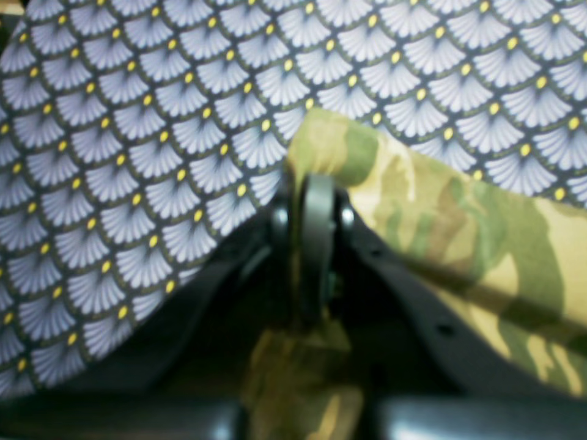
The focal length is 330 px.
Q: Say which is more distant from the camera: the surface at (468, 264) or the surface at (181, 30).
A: the surface at (181, 30)
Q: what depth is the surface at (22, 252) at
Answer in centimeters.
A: 19.4 cm
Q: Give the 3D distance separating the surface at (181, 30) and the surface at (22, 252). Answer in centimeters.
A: 16.5 cm
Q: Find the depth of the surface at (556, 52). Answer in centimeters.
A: 17.9 cm
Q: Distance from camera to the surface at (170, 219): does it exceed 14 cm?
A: yep
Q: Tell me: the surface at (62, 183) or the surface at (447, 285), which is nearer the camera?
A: the surface at (447, 285)
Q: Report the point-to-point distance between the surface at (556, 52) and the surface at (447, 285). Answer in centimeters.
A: 15.0 cm
